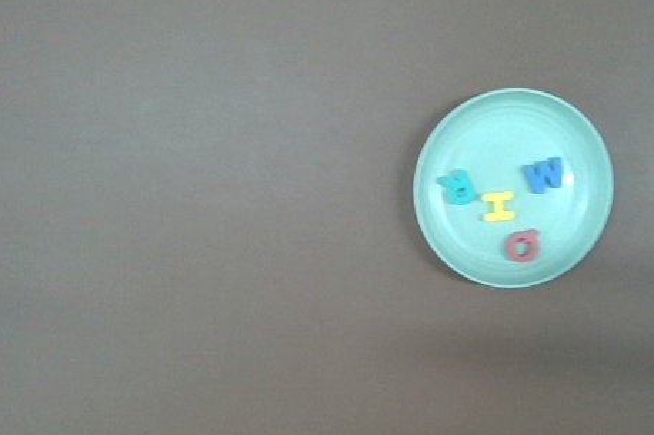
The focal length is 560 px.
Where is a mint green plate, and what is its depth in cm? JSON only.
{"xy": [521, 150], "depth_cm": 57.1}
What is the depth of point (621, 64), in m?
0.560
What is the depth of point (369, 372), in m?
0.617
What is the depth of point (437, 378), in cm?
61.9
